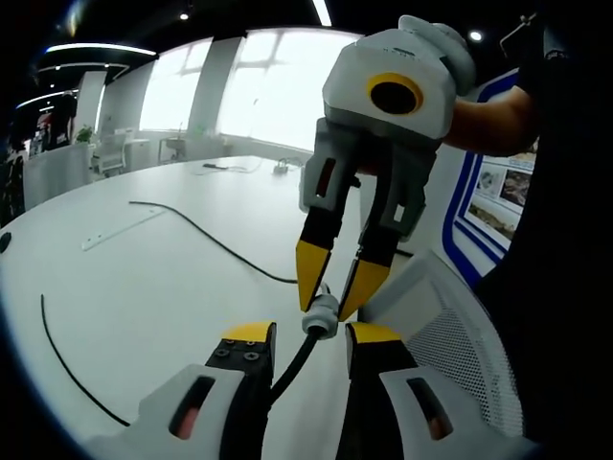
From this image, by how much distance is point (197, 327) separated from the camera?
0.23 metres

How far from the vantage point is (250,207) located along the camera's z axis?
0.69 meters

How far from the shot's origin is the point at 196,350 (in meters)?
0.20

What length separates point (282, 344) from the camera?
0.26 meters

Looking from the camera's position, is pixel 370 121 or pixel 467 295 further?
pixel 467 295

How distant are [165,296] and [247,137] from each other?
9.379 feet

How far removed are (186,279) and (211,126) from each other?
10.554 feet

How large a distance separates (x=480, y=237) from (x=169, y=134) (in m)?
4.85

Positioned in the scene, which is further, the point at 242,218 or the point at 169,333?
the point at 242,218

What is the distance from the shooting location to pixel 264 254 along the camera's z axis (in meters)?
0.46

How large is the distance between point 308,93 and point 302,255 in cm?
280.4

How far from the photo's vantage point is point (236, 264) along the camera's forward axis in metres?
0.39

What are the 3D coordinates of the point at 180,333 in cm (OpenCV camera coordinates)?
(-17.9, 14.0, 21.3)

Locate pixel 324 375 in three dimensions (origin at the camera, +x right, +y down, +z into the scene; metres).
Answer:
(0.019, 0.190, 0.222)

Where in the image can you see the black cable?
(293, 367)

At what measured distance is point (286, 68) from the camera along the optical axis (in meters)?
2.15

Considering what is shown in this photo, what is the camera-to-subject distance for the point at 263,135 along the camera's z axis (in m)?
2.60

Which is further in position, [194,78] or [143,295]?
[194,78]

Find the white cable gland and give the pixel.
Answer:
[321, 314]
